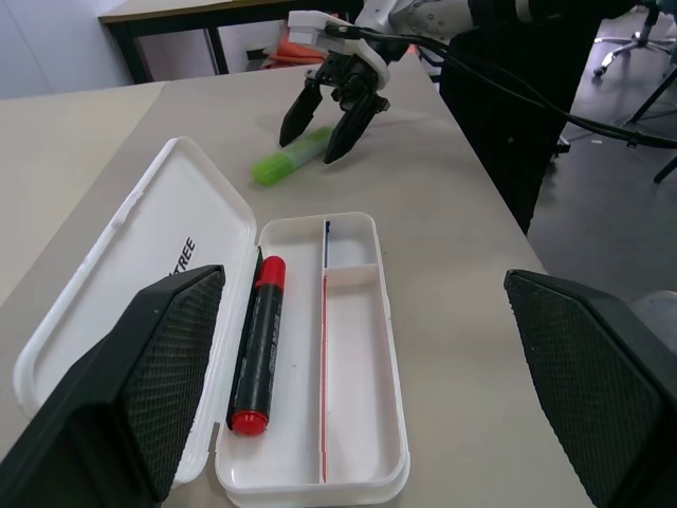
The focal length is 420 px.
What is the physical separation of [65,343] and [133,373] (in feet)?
0.379

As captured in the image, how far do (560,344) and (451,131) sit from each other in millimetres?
412

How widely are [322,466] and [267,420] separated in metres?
0.035

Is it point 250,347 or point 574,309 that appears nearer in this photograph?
point 574,309

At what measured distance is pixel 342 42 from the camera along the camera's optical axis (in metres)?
0.383

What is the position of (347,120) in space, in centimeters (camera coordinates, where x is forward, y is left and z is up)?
(39.8, -0.9, 12.9)

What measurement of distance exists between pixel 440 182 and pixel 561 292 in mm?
306

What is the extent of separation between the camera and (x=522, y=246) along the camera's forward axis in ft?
0.979

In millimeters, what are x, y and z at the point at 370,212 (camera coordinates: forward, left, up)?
(347, -27, 36)

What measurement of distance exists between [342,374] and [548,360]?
0.528ft

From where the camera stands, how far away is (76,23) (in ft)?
2.913

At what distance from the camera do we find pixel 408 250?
1.004ft

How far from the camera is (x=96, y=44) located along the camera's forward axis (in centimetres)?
93.0

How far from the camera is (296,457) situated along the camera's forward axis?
20.0cm

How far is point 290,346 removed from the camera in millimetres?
252

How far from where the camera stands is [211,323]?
94mm

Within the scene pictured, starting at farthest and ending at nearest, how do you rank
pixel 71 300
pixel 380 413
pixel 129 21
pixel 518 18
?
pixel 129 21 > pixel 518 18 > pixel 380 413 > pixel 71 300

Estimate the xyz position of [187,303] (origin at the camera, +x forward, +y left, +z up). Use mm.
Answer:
(80, 29, -9)

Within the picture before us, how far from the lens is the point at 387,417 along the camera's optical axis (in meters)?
0.209

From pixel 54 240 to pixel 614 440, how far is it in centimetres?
43.2

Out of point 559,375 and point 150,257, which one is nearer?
point 559,375

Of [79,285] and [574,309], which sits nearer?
[574,309]

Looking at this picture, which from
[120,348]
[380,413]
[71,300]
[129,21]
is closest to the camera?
[120,348]
